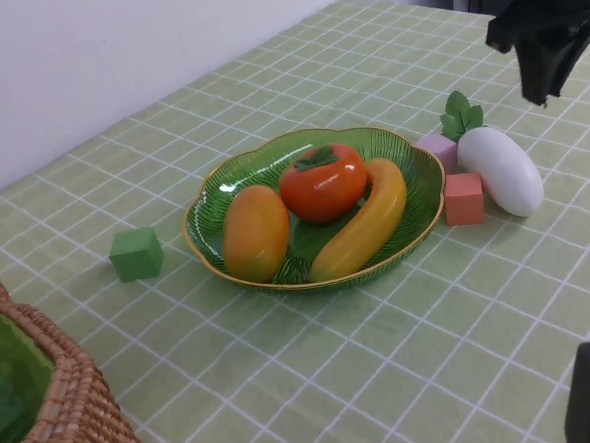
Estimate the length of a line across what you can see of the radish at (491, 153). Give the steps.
Physical span ≈ 4.8 cm
Edge pixels: (471, 172), (509, 137)
Span in the image = sqrt((509 - 471)^2 + (172 - 137)^2) = 52 px
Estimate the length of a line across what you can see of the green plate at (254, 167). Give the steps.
Physical span ≈ 23.8 cm
Edge pixels: (186, 212), (441, 207)
Span in the image = sqrt((441 - 186)^2 + (212 - 207)^2) = 255 px
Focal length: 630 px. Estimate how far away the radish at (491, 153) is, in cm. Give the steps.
Depth = focal length * physical span / span in the image = 630 * 4.8 / 52 = 58.2 cm
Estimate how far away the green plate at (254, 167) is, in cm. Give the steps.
Depth = focal length * physical span / span in the image = 630 * 23.8 / 255 = 58.8 cm
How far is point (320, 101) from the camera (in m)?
0.817
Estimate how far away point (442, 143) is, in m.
0.642
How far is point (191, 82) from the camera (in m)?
0.912
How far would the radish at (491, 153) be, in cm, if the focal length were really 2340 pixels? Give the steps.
Depth = focal length * physical span / span in the image = 2340 * 4.8 / 52 = 216.0 cm
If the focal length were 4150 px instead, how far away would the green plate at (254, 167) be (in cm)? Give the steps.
Depth = focal length * physical span / span in the image = 4150 * 23.8 / 255 = 387.3 cm
